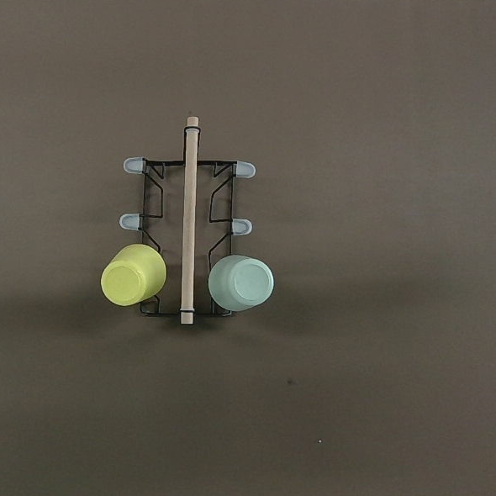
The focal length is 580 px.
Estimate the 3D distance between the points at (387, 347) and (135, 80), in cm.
54.9
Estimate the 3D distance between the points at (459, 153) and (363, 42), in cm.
22.5
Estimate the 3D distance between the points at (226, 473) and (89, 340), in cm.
27.2
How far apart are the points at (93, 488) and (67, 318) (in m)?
0.242
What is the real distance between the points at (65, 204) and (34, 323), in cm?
18.1
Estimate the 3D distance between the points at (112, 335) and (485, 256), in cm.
56.1
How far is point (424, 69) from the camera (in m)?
0.886
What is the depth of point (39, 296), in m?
0.847
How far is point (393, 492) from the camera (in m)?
0.815
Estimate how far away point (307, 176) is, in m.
0.871
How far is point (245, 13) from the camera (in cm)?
89.4
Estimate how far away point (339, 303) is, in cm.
84.5
